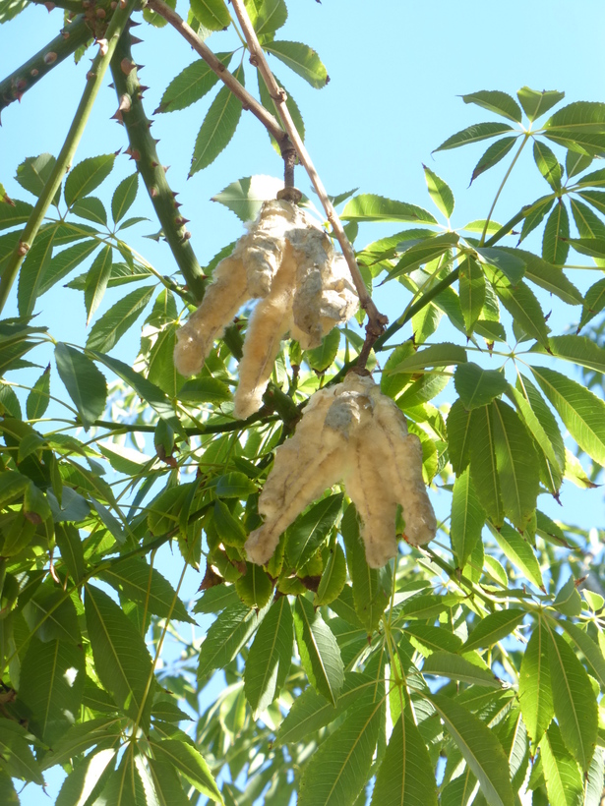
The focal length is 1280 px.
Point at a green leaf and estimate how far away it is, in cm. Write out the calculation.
Location: (119, 655)
Edge pixels: (90, 585), (145, 728)
Apparent span = √((145 - 90)² + (728 - 585)²) = 153 px
True span ≈ 11.7 cm
Depth = focal length × true span / apparent span = 1280 × 11.7 / 153 = 97.9 cm
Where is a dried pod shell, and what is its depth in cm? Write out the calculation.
Location: (282, 296)
Edge pixels: (188, 374), (322, 229)
Apparent span = √((322 - 188)² + (374 - 229)²) = 197 px
True span ≈ 13.1 cm
Depth = focal length × true span / apparent span = 1280 × 13.1 / 197 = 85.1 cm
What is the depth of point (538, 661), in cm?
103.7
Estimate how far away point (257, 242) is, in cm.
84.7
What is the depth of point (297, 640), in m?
1.059
